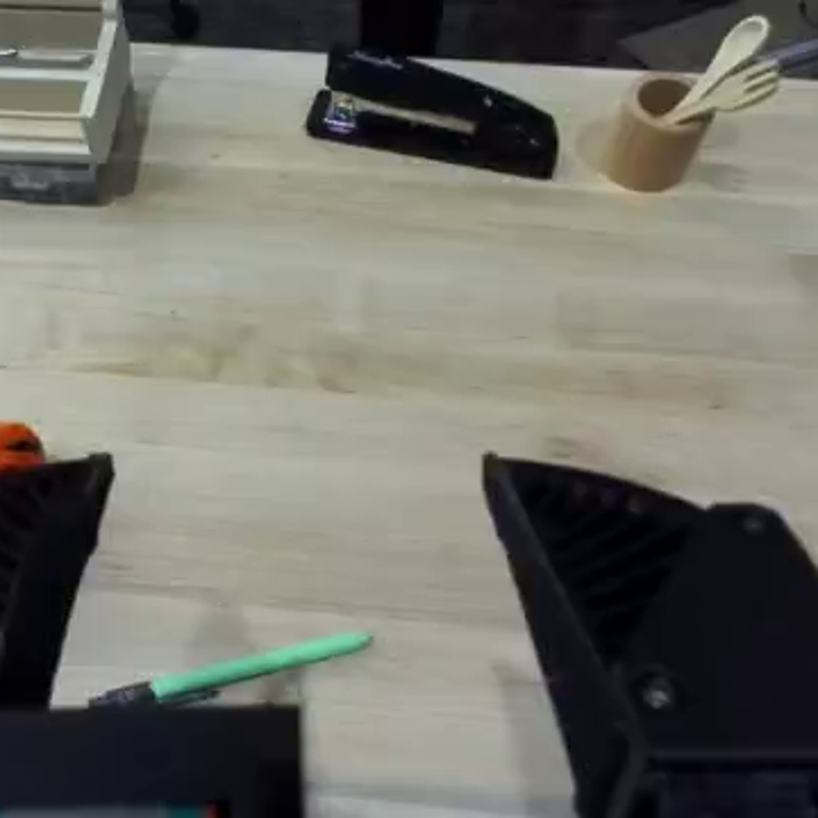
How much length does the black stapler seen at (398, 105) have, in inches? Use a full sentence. At full length, the black stapler seen at (398, 105) measures close to 7.0 inches.
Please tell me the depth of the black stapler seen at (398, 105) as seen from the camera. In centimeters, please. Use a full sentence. The black stapler seen at (398, 105) has a depth from the camera of 59.3 centimeters.
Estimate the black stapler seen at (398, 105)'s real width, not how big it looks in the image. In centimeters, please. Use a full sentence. Side to side, the width of the black stapler seen at (398, 105) is about 6.1 centimeters.
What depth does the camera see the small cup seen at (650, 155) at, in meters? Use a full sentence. From where the picture was taken, the small cup seen at (650, 155) is about 0.570 meters away.
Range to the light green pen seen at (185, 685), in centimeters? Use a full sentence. In this image, the depth of the light green pen seen at (185, 685) is roughly 42.5 centimeters.
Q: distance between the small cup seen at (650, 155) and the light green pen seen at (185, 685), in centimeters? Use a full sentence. distance from the small cup seen at (650, 155) to the light green pen seen at (185, 685) is roughly 45.8 centimeters
